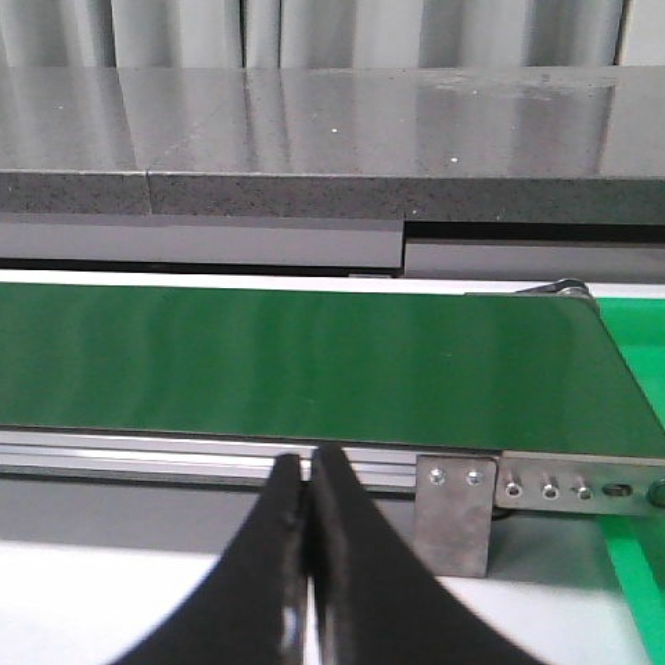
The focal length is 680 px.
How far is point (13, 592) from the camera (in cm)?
31.3
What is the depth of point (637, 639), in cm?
27.4
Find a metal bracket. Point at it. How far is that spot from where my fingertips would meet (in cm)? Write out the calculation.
Where the fingertips would meet: pixel (316, 502), depth ≈ 11.7 cm
Metal bracket: pixel (453, 485), depth ≈ 28.8 cm
Forward = object depth - fingertip depth = 28.8 - 11.7 = 17.1 cm
Right of the fingertips ≈ 5.9 cm
Down from the fingertips ≈ 3.9 cm
Straight-line distance = √(forward² + right² + down²) = √(17.1² + 5.9² + 3.9²) = 18.5 cm
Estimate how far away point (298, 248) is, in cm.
59.7
